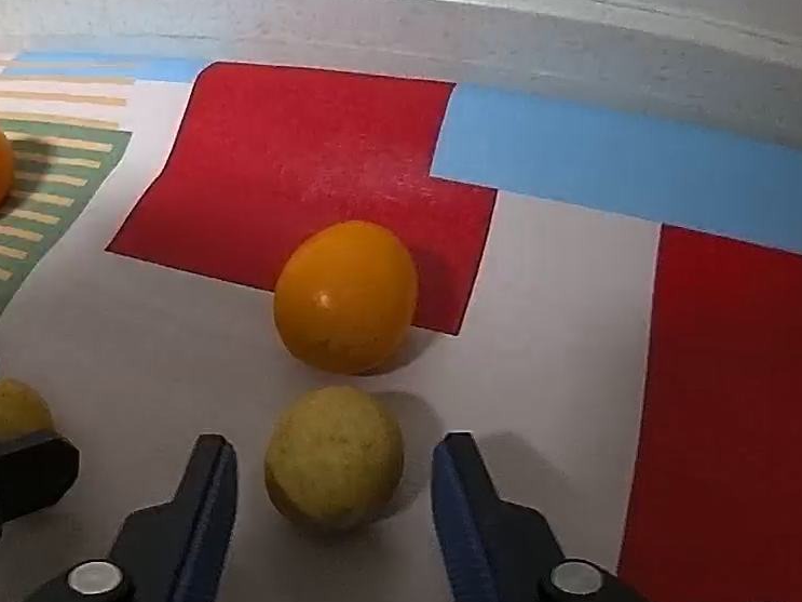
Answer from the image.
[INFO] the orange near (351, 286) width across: 1.2 inches
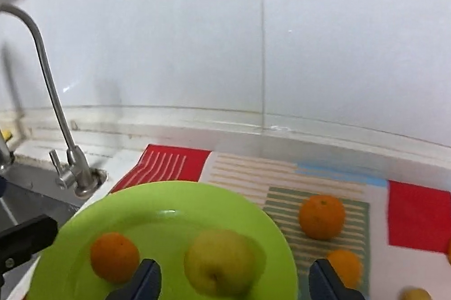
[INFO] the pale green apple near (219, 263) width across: 1.9 inches
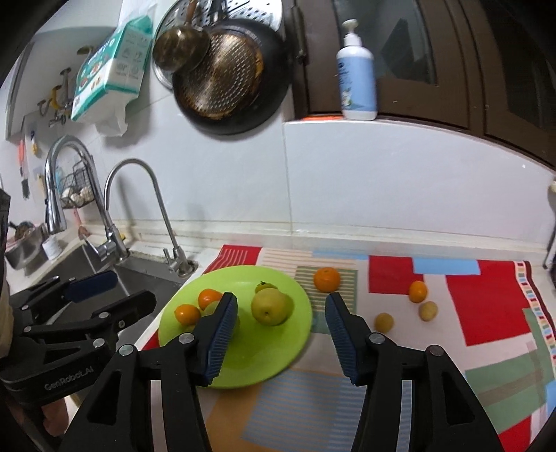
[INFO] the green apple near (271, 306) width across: 2.0 inches
